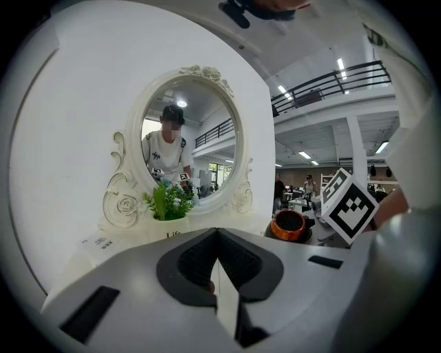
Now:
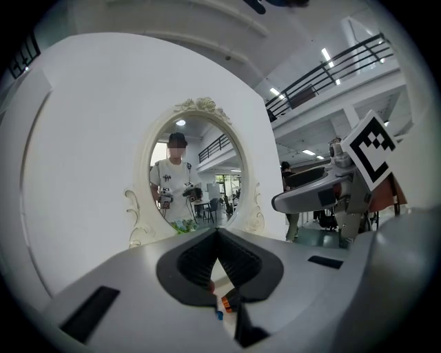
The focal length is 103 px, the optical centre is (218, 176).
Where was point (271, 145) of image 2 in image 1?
[270, 130]
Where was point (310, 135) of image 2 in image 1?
[309, 138]
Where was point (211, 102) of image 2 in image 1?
[217, 72]
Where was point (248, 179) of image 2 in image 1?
[242, 152]
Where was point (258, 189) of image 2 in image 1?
[250, 166]
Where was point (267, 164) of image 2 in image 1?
[263, 146]
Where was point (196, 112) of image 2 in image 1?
[201, 78]
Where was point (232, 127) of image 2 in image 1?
[234, 100]
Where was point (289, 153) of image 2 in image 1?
[286, 152]
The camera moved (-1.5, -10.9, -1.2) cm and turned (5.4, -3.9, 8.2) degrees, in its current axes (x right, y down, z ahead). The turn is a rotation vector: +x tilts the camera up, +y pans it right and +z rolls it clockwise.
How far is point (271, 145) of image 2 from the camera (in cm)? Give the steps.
Match in image 1: (270, 130)
Lens distortion: too large to triangulate
Depth ≈ 76.6 cm
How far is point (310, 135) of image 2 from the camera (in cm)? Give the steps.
Match in image 1: (309, 138)
Lens distortion: too large to triangulate
Depth ≈ 264.2 cm
